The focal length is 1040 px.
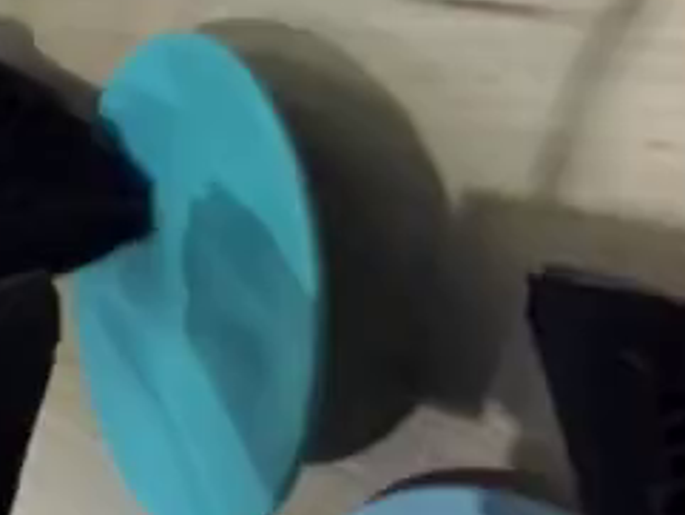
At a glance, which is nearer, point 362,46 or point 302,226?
point 302,226

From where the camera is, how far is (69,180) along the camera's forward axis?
0.239 m

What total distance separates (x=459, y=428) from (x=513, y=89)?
0.077 metres

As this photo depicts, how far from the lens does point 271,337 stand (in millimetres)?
212

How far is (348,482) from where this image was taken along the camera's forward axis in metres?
0.258

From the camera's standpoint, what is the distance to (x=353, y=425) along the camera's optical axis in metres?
0.252

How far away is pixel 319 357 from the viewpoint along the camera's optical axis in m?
0.200

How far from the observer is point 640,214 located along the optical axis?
20.0 cm

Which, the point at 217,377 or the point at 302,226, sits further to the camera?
the point at 217,377

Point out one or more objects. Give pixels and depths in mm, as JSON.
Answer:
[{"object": "tilted teal plate", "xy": [203, 300], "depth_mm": 233}]

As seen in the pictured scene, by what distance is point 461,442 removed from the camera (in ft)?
0.775

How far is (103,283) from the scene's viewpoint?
267mm

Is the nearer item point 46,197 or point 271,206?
point 271,206

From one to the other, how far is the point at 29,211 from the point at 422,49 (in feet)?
0.305

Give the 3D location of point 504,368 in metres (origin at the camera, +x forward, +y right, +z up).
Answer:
(0.225, 0.034, -0.024)

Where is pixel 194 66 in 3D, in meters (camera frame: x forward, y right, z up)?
(0.221, -0.032, 0.041)

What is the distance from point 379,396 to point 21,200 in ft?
0.308

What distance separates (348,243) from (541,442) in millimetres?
60
